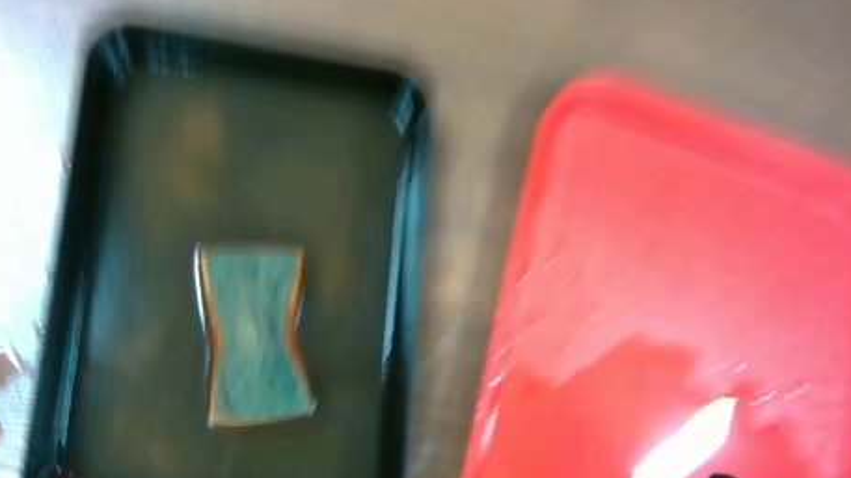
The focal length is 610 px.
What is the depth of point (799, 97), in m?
0.449
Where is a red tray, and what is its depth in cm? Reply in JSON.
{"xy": [704, 291], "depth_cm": 41.3}
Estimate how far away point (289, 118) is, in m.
0.357
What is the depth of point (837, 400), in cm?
43.1
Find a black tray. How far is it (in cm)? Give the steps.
Location: (250, 146)
Opposite edges: (56, 273), (413, 327)
Span in the image = √((413 - 56)² + (327 - 273)²) = 361 px
Real span ≈ 19.9 cm
Distance = focal length · real span / span in the image = 610 · 19.9 / 361 = 33.6 cm
